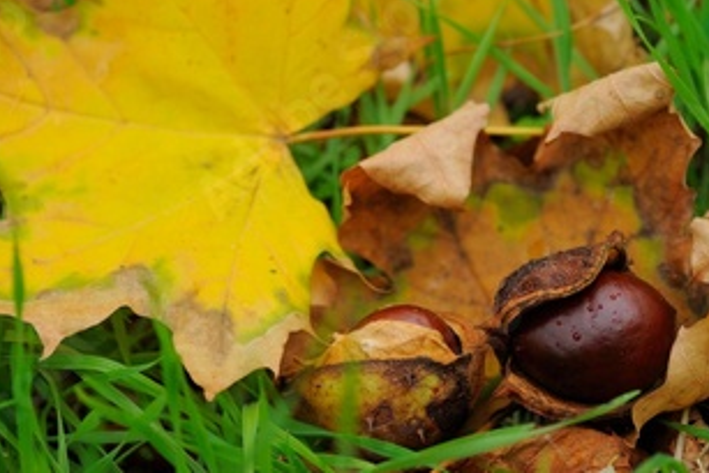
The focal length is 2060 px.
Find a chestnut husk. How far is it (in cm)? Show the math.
Position in the image: (393, 384)
Opposite edges: (296, 395), (483, 372)
Size in pixels = sqrt((483 - 296)^2 + (395 - 372)^2) = 188 px
Physical size: about 3.6 cm
Depth = focal length * physical size / size in pixels = 2060 * 3.6 / 188 = 39.4 cm
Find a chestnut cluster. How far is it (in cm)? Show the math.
Position in the image: (530, 335)
Opposite edges: (299, 404), (673, 308)
Size in pixels = sqrt((673 - 299)^2 + (404 - 308)^2) = 386 px
Physical size: about 7.5 cm
Depth = focal length * physical size / size in pixels = 2060 * 7.5 / 386 = 40.0 cm
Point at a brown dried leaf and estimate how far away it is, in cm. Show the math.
Position in the image: (534, 208)
Opposite edges: (349, 250), (696, 148)
Size in pixels = sqrt((696 - 349)^2 + (250 - 148)^2) = 362 px
Physical size: about 7.6 cm
Depth = focal length * physical size / size in pixels = 2060 * 7.6 / 362 = 43.2 cm
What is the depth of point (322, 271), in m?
0.431
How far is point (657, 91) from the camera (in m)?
0.426
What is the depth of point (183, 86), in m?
0.440
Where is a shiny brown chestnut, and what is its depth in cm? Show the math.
Position in the image: (580, 331)
Opposite edges: (504, 363), (661, 296)
Size in pixels = sqrt((661 - 504)^2 + (363 - 296)^2) = 171 px
Physical size: about 3.3 cm
Depth = focal length * physical size / size in pixels = 2060 * 3.3 / 171 = 39.8 cm
